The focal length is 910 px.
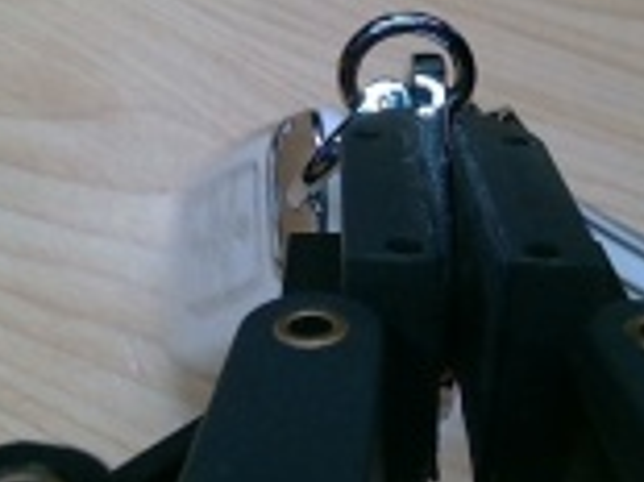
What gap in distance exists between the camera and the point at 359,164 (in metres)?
0.102

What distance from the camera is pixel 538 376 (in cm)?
8.0

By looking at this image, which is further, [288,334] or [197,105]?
[197,105]

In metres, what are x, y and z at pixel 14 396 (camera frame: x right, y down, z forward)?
(-0.059, 0.030, 0.182)

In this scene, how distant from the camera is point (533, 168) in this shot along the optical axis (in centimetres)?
9.7

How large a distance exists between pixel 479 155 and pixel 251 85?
0.417ft

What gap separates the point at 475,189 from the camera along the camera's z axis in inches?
3.67

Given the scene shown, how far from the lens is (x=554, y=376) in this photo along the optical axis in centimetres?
8.0

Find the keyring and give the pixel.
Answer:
[409,56]

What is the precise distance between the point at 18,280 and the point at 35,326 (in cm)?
1.2

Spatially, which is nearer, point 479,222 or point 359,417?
point 359,417

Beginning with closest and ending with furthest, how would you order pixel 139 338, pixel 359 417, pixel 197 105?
pixel 359 417 → pixel 139 338 → pixel 197 105

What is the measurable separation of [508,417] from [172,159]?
14.2cm

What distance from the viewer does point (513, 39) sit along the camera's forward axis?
0.226 meters

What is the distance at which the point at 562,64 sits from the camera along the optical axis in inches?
8.71

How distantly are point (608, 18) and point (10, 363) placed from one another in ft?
0.542

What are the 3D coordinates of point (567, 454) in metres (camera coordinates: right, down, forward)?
(0.022, 0.019, 0.081)

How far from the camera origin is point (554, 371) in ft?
0.263
